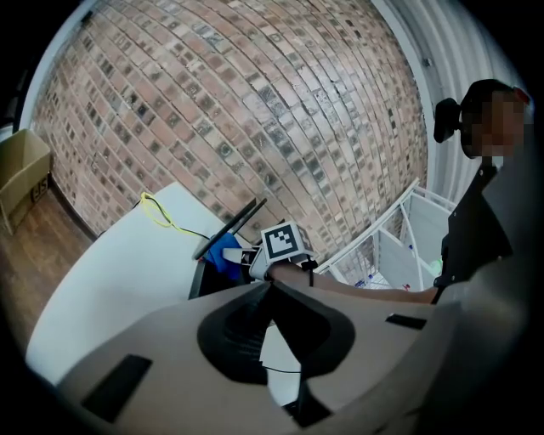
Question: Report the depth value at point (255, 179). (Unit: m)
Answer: Point (255, 179) sits about 0.492 m away.

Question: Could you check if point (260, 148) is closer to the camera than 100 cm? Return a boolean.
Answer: True

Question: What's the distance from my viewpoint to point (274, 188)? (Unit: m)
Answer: Maybe 0.525 m.

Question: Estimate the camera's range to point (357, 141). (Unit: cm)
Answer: 49.9 cm.

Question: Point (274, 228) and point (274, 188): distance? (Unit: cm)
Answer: approx 32.3 cm

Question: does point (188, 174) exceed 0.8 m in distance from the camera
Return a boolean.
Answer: False

